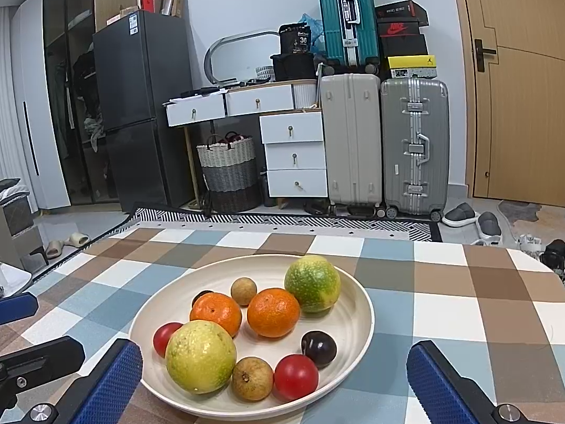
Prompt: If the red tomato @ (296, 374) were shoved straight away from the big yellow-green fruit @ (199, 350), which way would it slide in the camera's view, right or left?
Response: right

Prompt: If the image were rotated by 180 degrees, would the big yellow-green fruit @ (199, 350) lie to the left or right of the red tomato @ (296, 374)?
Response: right

